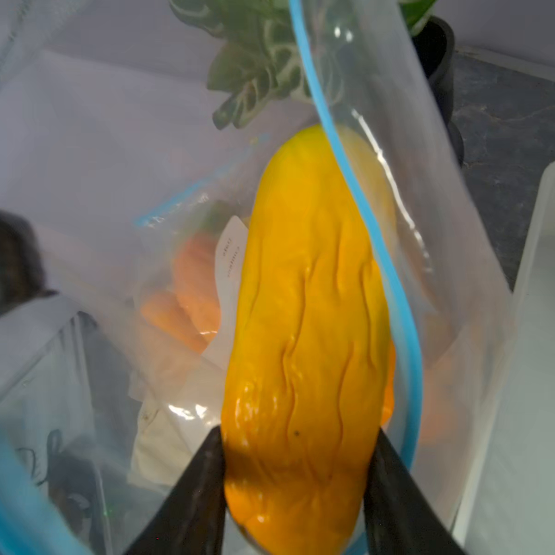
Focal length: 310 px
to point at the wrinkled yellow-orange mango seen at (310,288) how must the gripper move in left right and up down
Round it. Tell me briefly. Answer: 0.01 m to the right and 0.04 m up should do it.
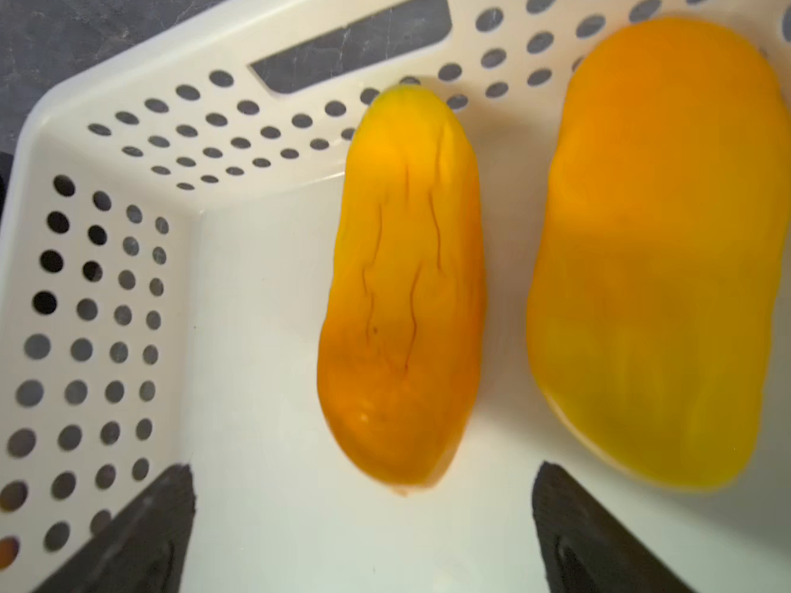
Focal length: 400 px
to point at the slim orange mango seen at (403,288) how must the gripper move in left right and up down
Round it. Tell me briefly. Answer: 0.01 m to the right and 0.03 m up should do it.
